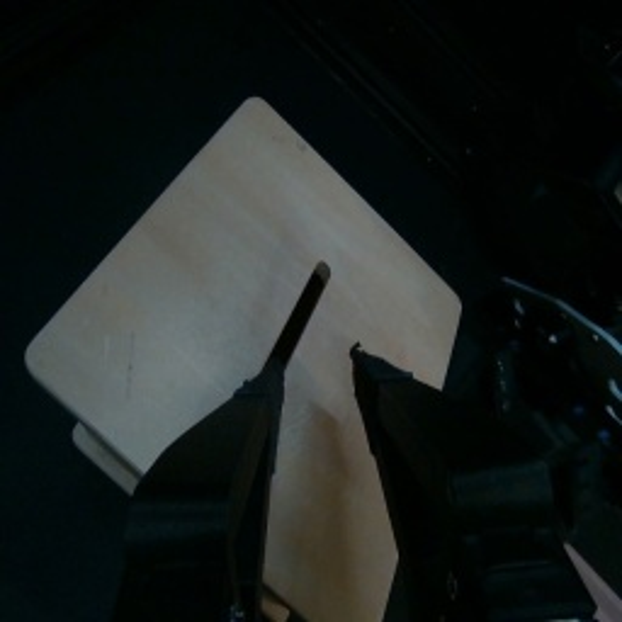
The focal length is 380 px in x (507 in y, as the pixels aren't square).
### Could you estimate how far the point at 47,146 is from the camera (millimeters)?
Somewhere near 284 mm.

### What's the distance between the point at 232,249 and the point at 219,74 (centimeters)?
~25.8 cm

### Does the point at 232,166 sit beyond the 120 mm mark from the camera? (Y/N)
Y

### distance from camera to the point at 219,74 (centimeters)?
It's about 37.9 cm away.

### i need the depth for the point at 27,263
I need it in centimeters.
Approximately 25.2 cm.

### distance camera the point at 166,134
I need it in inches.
12.9 in from the camera.

